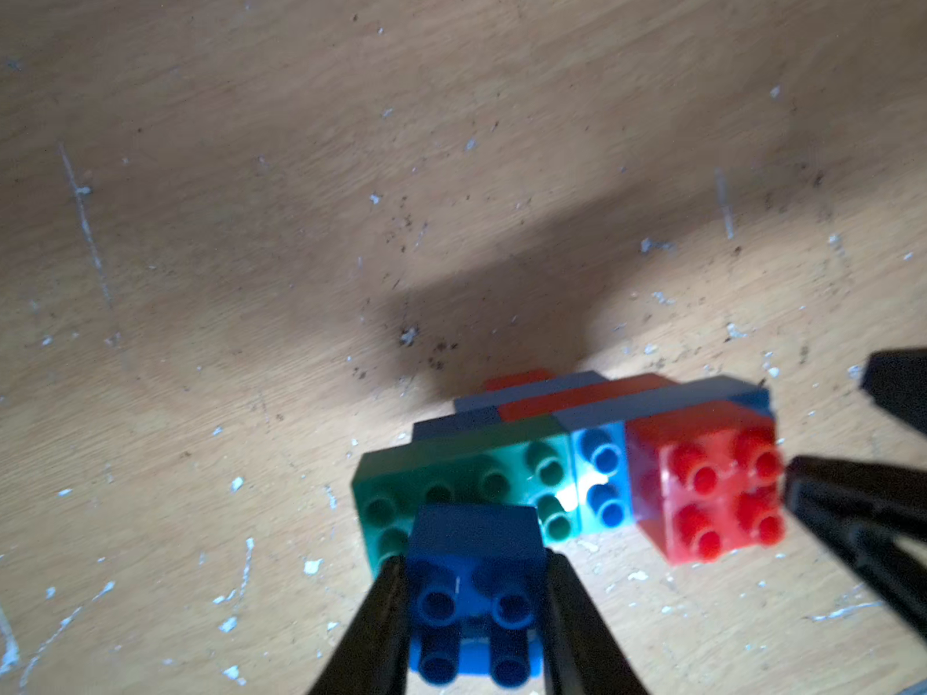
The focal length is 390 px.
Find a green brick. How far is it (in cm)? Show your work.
Pixel: (503, 464)
Edges: (358, 513), (573, 475)
Span in pixels = sqrt((573 - 358)**2 + (513 - 475)**2) = 218 px
Actual span ~ 5.5 cm
Depth = focal length * actual span / span in pixels = 390 * 5.5 / 218 = 9.8 cm
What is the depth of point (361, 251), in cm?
16.8
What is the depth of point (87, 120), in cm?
14.9
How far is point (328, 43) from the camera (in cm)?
15.3
